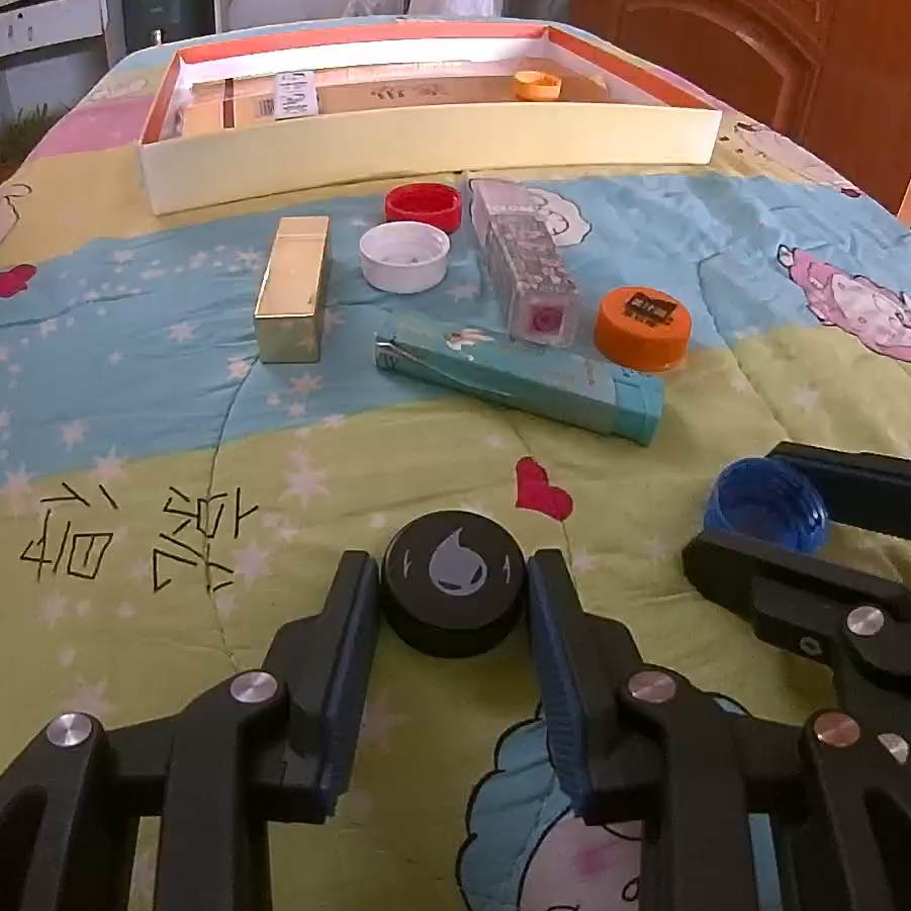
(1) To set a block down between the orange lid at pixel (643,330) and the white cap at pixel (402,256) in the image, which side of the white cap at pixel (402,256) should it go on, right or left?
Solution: right
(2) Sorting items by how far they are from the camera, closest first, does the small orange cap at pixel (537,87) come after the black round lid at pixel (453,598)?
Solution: yes
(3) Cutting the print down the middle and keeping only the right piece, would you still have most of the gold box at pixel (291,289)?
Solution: no
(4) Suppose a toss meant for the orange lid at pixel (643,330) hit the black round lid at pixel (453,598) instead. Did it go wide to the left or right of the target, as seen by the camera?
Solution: left
